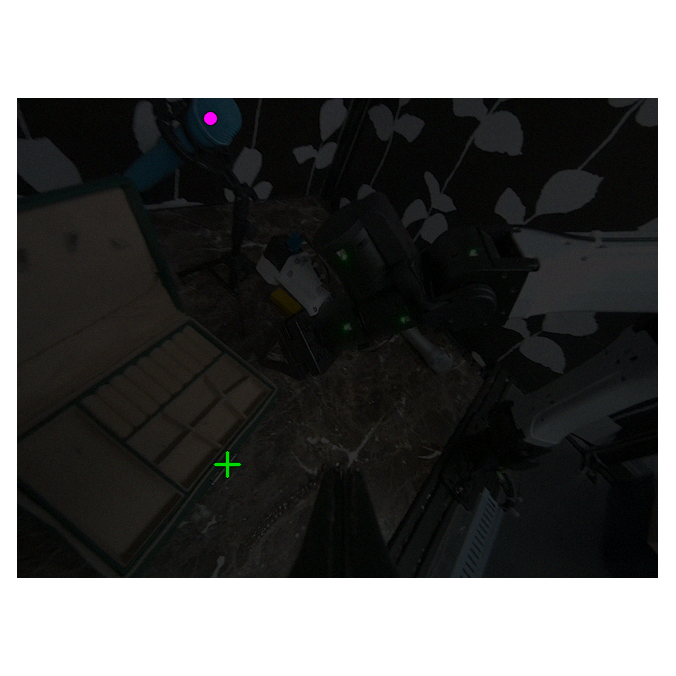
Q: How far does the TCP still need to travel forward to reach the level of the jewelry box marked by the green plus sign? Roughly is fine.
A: Approximately 16 centimetres
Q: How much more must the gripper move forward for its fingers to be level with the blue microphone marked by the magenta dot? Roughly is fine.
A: Approximately 31 centimetres
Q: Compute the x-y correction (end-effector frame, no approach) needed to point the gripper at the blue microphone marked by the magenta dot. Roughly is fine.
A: Left 15 centimetres, up 15 centimetres
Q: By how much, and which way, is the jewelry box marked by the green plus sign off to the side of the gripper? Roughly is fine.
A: Left 14 centimetres
